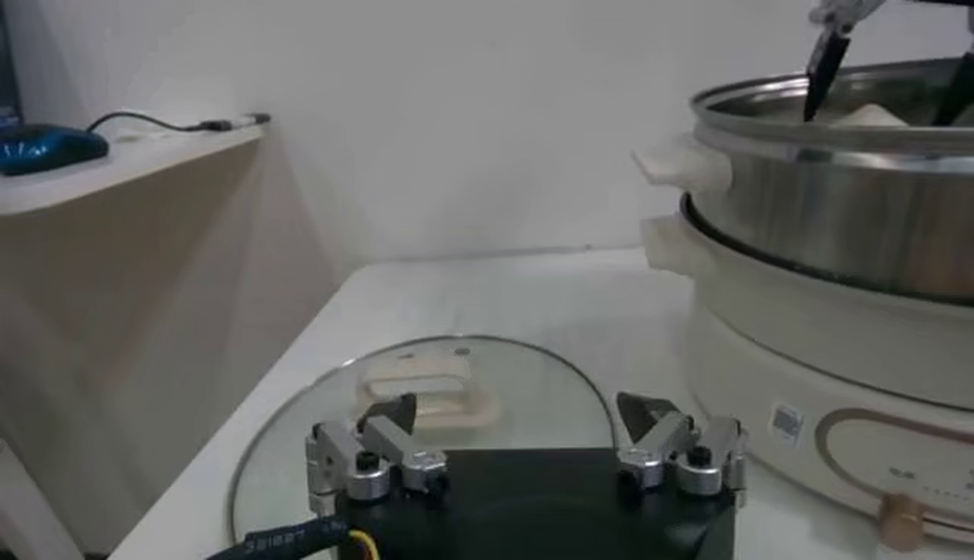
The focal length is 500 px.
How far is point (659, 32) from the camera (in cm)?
56.6
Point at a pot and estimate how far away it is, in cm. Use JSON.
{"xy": [840, 203], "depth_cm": 22.5}
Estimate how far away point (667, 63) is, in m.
0.58
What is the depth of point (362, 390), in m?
0.36
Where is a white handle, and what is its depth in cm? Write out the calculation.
Pixel: (688, 166)
Endpoints: (636, 163), (729, 163)
Apparent size = 729 - 636 = 93 px
True size ≈ 5.4 cm
Distance from the camera = focal length * true size / apparent size = 500 * 5.4 / 93 = 29.0 cm
